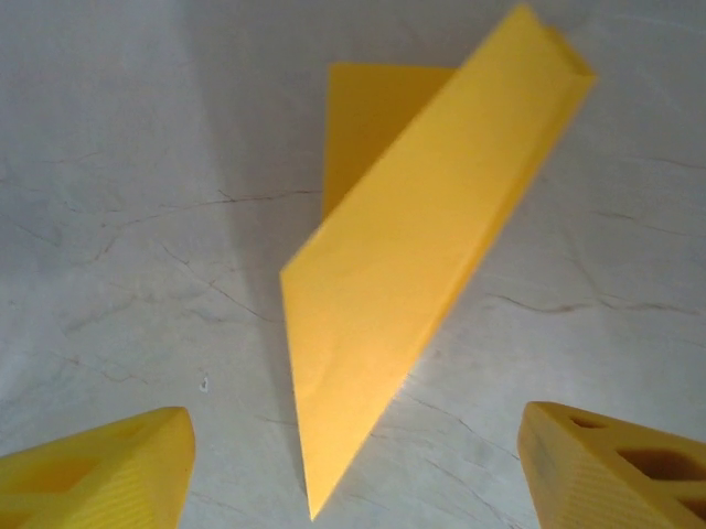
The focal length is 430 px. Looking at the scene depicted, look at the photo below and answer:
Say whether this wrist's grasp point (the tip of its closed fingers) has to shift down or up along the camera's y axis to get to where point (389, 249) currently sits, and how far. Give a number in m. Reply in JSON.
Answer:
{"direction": "up", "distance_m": 0.040}

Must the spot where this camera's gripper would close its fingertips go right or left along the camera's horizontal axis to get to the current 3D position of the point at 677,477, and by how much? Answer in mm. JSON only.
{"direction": "right", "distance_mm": 51}

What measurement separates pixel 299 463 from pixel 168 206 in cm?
12.8

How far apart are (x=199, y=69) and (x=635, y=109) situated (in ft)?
0.475

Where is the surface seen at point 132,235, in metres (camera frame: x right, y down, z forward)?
(-0.099, -0.014, 0.197)

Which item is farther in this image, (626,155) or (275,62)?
(275,62)

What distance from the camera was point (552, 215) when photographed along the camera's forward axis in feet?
0.426

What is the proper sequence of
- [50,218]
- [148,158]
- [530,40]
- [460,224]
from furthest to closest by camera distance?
[50,218] > [148,158] > [460,224] > [530,40]

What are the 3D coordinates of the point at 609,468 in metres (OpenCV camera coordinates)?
(0.038, 0.030, 0.063)

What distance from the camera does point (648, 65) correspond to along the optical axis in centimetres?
11.2

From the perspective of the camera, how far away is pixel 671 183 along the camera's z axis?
0.117 metres

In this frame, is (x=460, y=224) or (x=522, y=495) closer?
(x=460, y=224)

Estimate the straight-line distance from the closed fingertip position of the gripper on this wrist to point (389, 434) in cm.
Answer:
8.9

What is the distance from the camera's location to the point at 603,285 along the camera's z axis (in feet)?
0.426

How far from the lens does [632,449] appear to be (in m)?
0.070

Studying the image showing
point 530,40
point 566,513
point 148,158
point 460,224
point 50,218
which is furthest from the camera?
point 50,218

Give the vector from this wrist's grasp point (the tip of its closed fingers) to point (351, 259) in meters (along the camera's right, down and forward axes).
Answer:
(-0.001, -0.037, 0.038)

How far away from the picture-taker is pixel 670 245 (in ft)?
0.395

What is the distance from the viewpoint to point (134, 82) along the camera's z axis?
0.174 metres

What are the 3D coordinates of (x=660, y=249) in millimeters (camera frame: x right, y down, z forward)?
(89, -5, 122)

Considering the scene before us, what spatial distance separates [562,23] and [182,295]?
0.174 m

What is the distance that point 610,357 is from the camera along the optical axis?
0.134 m

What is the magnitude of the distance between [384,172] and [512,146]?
37 millimetres

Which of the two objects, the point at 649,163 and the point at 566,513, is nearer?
the point at 566,513

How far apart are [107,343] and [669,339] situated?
243 millimetres

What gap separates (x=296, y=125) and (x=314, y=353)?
0.262 ft

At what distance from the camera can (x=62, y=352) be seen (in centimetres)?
24.3
